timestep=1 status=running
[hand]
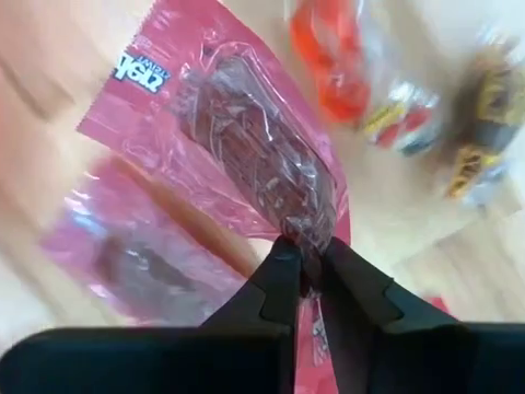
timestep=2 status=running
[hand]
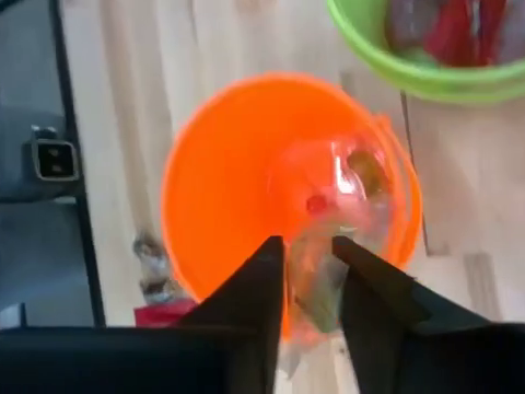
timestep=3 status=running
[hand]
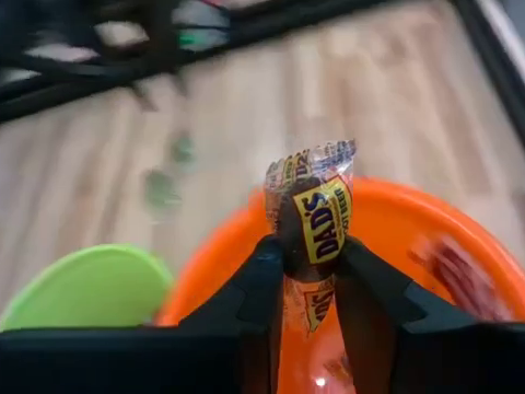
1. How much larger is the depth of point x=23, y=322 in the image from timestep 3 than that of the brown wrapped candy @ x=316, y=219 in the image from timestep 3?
by 6.2 inches
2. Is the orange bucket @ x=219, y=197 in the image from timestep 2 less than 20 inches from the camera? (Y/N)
Y
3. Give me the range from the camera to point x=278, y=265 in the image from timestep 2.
Looks like 3.3 inches.
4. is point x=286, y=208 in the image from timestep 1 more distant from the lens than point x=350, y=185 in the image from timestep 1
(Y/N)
N
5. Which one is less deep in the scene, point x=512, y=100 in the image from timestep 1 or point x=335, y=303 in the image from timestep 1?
Point x=335, y=303 in the image from timestep 1, I think.
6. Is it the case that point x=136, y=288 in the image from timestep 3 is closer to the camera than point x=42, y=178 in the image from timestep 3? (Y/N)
Y
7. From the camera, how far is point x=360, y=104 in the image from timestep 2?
It's about 11.1 inches away.
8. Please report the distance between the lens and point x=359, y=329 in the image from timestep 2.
I'd say 3.2 inches.
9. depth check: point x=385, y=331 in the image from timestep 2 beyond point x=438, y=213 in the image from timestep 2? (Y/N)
N
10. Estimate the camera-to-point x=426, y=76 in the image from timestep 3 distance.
14.2 inches.
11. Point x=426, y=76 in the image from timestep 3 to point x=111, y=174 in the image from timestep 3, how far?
My estimate is 15.1 inches.
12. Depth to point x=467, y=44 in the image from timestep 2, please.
8.5 inches from the camera.
